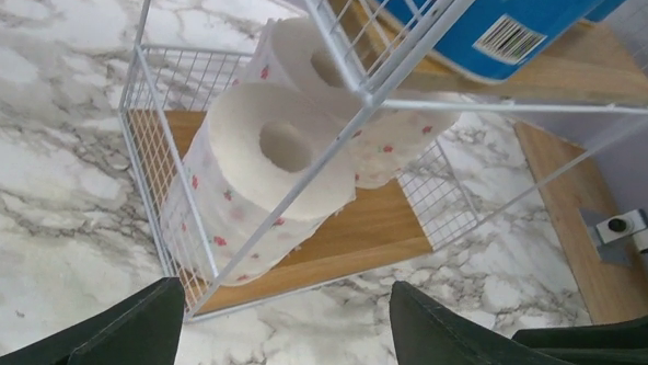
(1) how far r the fingers from the bottom board at x=377, y=232
Solution: 31.8 centimeters
(2) What's the depth of the white roll at x=262, y=134 in this frame?
Solution: 28.1 centimeters
(3) tcp to the barcode at x=508, y=41 along the approach axis, how far
Solution: 6.8 centimeters
(4) Would the gripper have to move left or right to meet the barcode at x=508, y=41?
Solution: right
(5) Looking at this frame, should the TCP go left to align with the white roll at x=262, y=134?
Solution: yep
